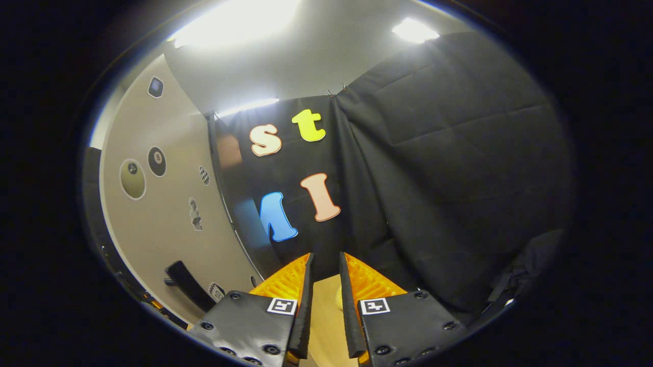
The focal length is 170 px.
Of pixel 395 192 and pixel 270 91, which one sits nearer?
pixel 395 192

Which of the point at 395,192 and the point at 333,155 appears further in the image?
the point at 333,155

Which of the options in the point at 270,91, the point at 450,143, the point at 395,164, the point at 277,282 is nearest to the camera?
the point at 277,282

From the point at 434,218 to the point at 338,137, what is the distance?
827mm

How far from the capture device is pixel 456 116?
1.669 feet

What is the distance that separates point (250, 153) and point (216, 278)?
854mm

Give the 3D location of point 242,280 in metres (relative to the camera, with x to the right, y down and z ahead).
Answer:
(-0.171, 0.211, 0.246)

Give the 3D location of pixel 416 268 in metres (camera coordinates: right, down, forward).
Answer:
(0.507, 0.522, 0.726)

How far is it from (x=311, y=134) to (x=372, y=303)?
1099mm

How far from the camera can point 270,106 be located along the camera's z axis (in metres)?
0.98

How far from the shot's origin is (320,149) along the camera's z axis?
1045 mm

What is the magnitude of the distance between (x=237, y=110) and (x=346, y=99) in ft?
2.70

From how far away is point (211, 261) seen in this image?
0.18 metres

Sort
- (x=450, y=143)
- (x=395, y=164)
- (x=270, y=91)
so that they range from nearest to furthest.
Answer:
1. (x=450, y=143)
2. (x=395, y=164)
3. (x=270, y=91)

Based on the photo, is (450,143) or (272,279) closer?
(272,279)

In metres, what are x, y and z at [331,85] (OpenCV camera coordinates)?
(0.032, -0.965, 1.115)

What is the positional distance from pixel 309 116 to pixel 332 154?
37.1 cm

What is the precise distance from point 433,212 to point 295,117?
107.5cm

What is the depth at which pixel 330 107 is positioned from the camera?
3.746 ft

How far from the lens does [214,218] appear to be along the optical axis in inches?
10.33

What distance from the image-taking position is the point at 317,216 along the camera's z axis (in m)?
0.95

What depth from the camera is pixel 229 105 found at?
3.041ft

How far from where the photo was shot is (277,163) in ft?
3.06
